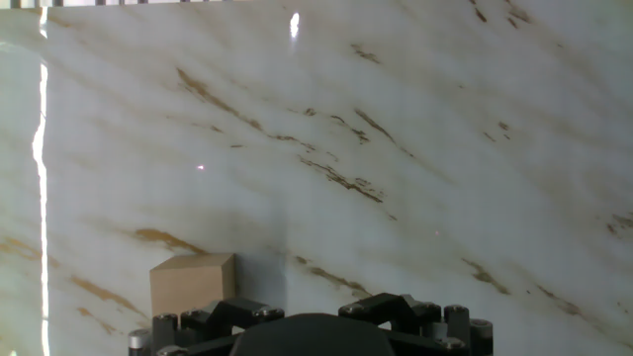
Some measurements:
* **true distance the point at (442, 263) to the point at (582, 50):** 24cm
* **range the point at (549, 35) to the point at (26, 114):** 49cm
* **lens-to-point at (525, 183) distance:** 42cm
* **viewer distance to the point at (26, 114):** 41cm
